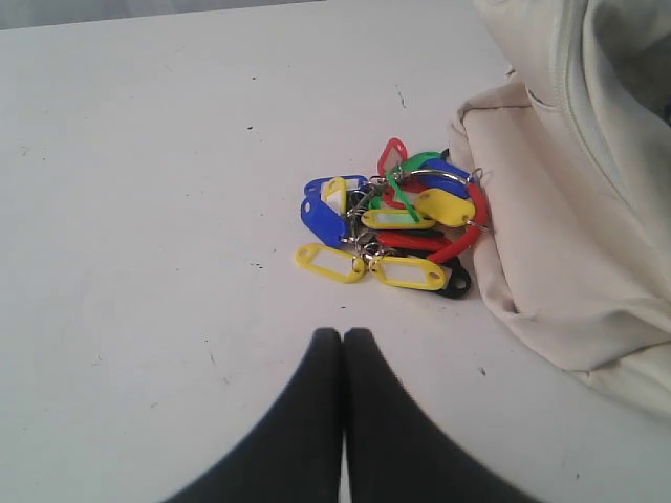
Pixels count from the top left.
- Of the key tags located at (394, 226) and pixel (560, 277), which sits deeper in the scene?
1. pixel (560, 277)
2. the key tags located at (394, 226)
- 2. the key tags located at (394, 226)
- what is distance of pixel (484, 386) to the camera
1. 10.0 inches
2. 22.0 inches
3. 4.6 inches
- 1. 10.0 inches
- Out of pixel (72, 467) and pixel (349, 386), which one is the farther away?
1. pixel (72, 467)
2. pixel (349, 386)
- 1. pixel (72, 467)
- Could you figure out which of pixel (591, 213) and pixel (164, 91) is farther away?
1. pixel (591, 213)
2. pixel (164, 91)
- 2. pixel (164, 91)
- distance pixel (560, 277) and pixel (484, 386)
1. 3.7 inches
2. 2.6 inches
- 2. 2.6 inches
